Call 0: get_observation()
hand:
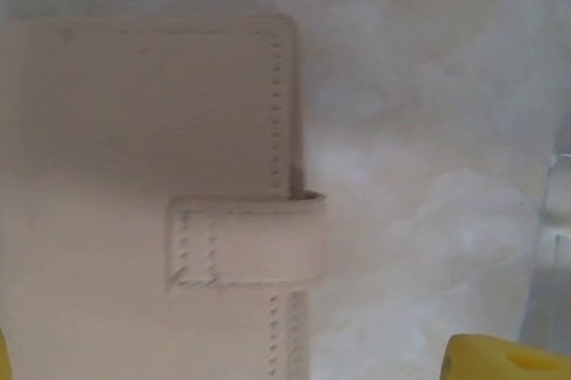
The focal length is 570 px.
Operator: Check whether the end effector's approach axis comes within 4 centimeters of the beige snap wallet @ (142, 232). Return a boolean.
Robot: True
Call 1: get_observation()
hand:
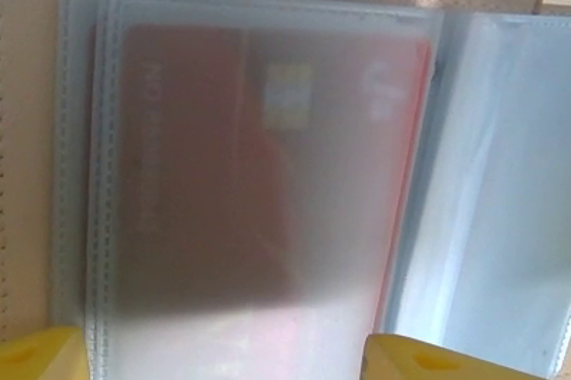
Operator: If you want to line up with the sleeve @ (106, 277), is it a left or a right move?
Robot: Left.
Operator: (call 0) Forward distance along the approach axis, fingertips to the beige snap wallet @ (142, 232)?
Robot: Approximately 4.1 centimeters.
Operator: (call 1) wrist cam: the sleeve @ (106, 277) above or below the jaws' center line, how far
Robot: Up 1.2 centimeters.
